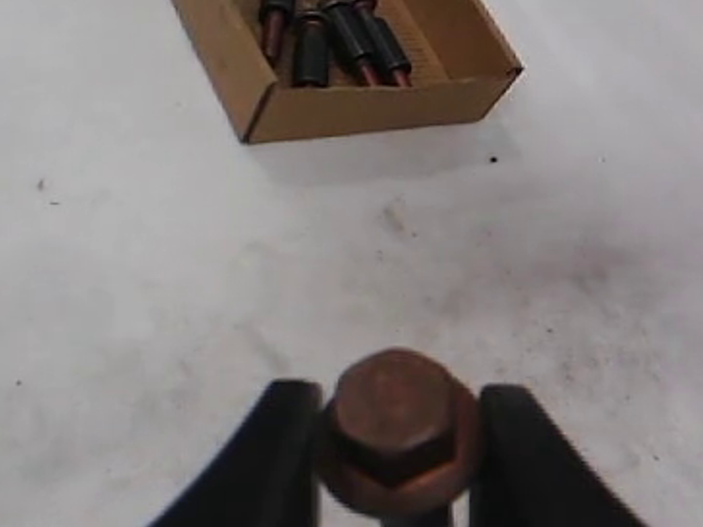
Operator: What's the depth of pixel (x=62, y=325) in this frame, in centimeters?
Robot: roughly 34 centimeters
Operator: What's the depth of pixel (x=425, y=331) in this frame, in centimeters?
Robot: roughly 41 centimeters
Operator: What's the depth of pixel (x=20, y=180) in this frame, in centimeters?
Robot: roughly 37 centimeters
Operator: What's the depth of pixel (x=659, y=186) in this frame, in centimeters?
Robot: roughly 54 centimeters
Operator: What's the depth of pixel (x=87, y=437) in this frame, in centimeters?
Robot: roughly 32 centimeters
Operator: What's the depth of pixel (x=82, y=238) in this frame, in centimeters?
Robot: roughly 37 centimeters
